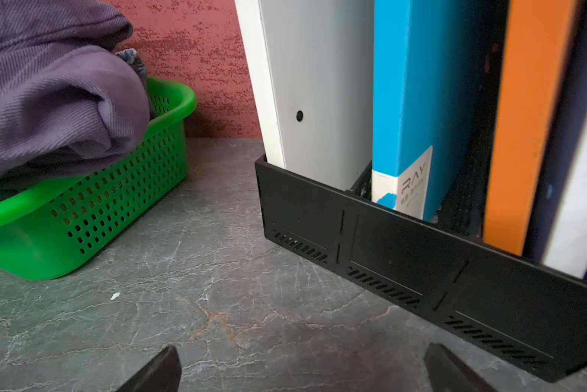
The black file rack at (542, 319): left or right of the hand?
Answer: right
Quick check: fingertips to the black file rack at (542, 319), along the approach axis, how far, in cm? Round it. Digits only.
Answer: 5
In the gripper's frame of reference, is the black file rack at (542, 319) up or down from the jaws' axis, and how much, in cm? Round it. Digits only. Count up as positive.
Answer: -3
